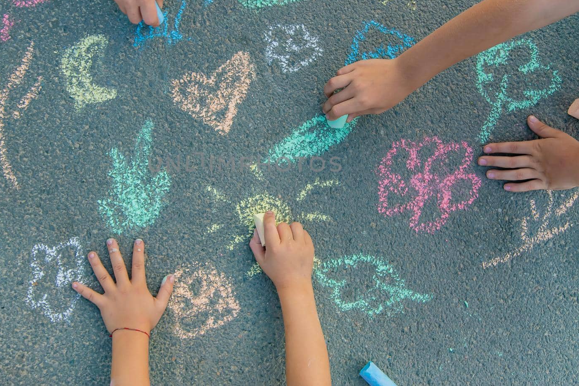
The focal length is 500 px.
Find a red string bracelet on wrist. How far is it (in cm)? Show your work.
Position in the image: (129, 329)
Opposite edges: (111, 332), (149, 334)
Apparent size = √((149 − 111)² + (334 − 332)²) = 38 px
Actual size ≈ 4.8 cm
Distance from the camera = focal length × actual size ÷ apparent size = 500 × 4.8 ÷ 38 = 63.2 cm
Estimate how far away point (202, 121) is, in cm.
64.9
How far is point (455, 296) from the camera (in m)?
0.68
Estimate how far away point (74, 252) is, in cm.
63.3
